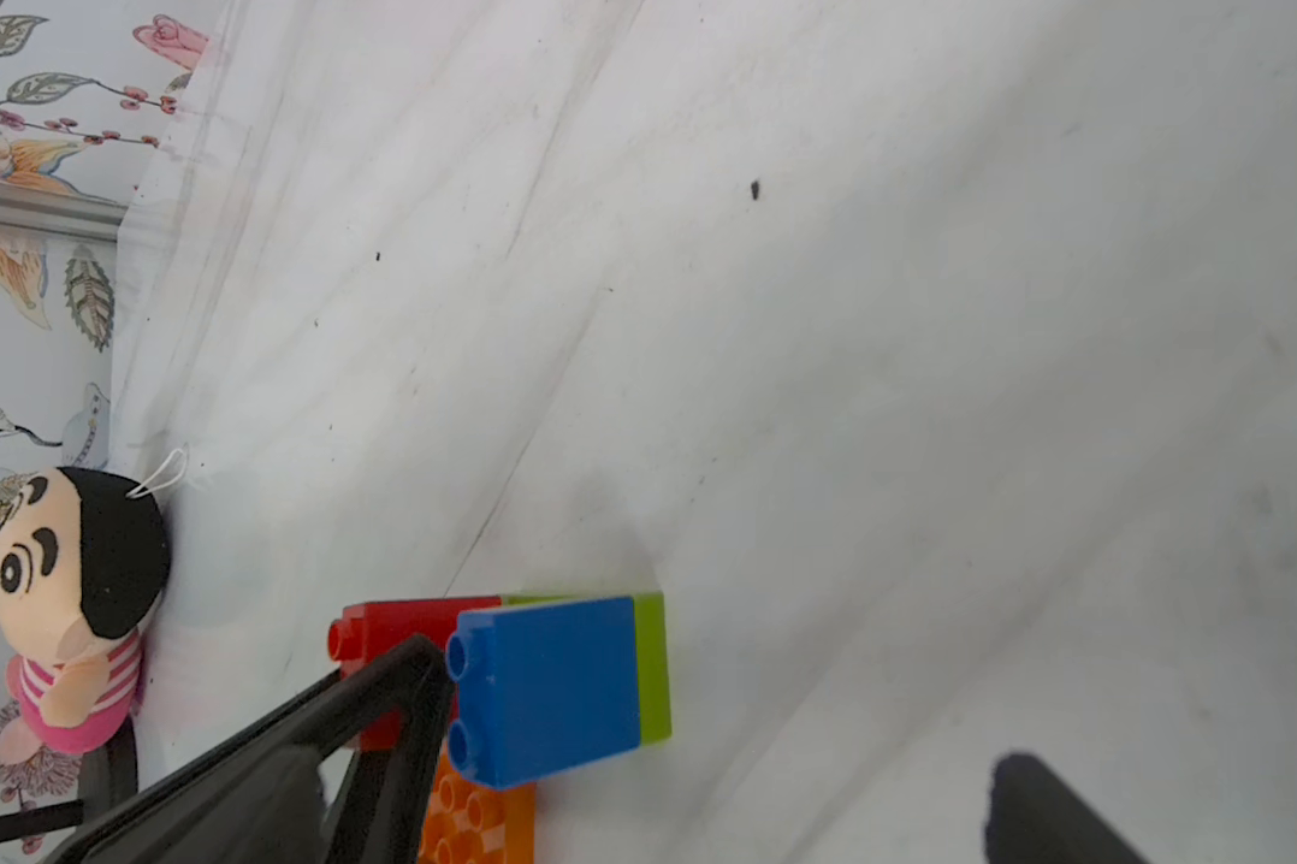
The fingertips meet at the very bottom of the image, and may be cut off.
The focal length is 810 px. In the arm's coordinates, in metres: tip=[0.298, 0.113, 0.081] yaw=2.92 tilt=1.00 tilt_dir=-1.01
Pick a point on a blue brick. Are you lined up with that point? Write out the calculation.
Blue brick: pixel (538, 663)
Going straight down, the gripper lands at: (951, 717)
Gap right in the image ≈ -0.065 m
Gap up in the image ≈ 0.005 m
Image right, in the arm's axes = (cos(yaw), sin(yaw)) = (cos(2.92), sin(2.92)) = (-0.976, 0.220)
Image up, in the arm's axes = (-sin(yaw), cos(yaw)) = (-0.220, -0.976)
Move = gap right × image right + gap up × image up = -0.065 × (-0.976, 0.220) + 0.005 × (-0.220, -0.976) = (0.062, -0.019) m
New position = tip + move = (0.298, 0.113) + (0.062, -0.019) = (0.360, 0.094) m
Length of the move = √(0.062² + (-0.019)²) = 0.065 m
Lined up (within 0.02 m)? 0.065 ≥ 0.02, so no
